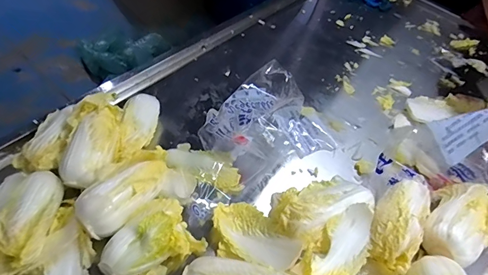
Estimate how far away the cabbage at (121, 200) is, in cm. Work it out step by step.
Edges: (84, 227), (164, 161)
True size ≈ 13.8 cm
Apparent size = √((164 − 84)² + (227 − 161)²) = 104 px
Focal length ≈ 380 px
Distance = focal length × true size / apparent size = 380 × 13.8 / 104 = 50.4 cm
